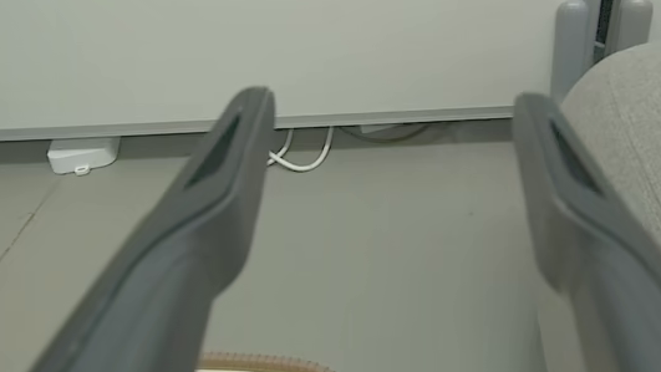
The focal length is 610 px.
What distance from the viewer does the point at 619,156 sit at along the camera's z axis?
0.379 meters

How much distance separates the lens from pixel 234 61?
32.42 inches

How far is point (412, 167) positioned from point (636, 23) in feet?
1.203

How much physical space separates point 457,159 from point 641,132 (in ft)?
1.701

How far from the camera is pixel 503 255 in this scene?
2.489 feet

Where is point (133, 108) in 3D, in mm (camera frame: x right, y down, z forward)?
(-280, -112, 896)

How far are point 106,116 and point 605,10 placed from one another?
0.712m

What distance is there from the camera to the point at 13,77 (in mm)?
877

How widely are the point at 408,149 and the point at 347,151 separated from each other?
93 mm

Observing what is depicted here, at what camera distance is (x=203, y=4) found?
768 millimetres

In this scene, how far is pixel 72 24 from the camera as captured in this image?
80.7cm

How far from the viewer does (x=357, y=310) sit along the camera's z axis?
0.731m

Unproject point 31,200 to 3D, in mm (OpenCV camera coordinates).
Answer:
(-428, 17, 937)

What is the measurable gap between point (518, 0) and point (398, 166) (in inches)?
11.73

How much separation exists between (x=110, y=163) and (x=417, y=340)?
55.7 centimetres

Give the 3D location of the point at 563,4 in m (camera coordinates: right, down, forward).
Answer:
(0.292, -0.227, 0.720)

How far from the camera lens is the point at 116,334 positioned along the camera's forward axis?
0.072 metres

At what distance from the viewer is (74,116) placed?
0.915m
